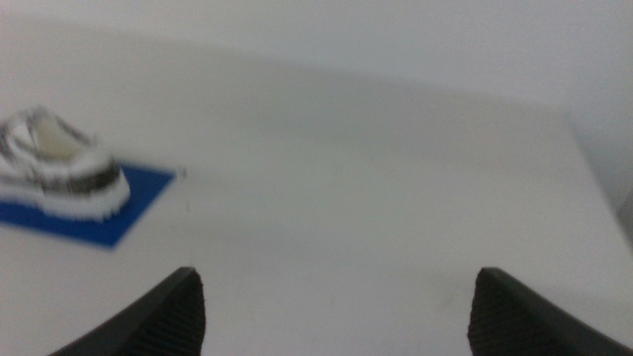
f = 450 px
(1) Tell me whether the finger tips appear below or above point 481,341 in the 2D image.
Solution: above
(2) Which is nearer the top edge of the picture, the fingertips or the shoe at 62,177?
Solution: the shoe at 62,177
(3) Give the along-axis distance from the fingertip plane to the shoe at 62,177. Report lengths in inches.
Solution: 8.3
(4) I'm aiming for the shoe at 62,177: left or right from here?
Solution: left
